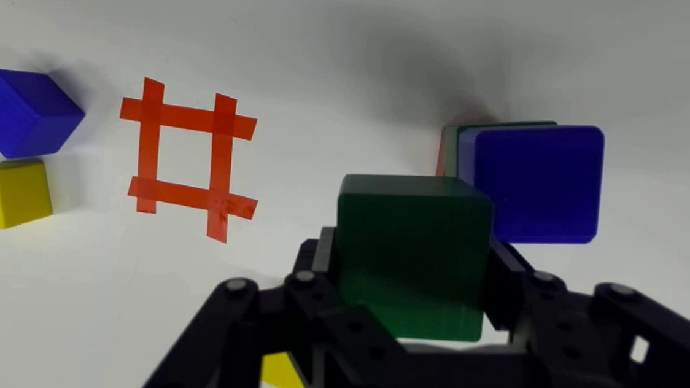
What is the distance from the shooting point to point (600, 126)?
31.4 centimetres

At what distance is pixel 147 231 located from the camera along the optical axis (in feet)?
1.208

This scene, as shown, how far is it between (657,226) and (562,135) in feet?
0.693

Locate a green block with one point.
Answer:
(412, 237)

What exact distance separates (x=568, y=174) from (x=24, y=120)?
0.362 metres

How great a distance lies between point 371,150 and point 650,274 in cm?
22.9

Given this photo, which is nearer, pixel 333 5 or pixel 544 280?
pixel 544 280

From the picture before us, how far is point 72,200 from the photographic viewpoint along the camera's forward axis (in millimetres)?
371

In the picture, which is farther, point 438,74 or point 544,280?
point 438,74

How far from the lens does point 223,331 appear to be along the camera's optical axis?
0.326 ft

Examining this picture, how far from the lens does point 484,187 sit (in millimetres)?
182

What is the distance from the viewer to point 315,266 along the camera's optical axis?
0.431 ft

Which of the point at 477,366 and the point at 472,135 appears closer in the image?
the point at 477,366

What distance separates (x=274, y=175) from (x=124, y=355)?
0.237 metres

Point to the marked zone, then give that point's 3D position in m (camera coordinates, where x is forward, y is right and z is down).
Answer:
(149, 146), at (0.353, -0.169, -0.041)

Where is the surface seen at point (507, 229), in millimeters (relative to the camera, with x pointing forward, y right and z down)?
(185, 70, 15)

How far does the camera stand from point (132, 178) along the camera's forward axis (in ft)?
1.181

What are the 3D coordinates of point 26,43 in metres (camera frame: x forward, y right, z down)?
(0.348, -0.274, -0.130)

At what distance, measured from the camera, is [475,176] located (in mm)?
184
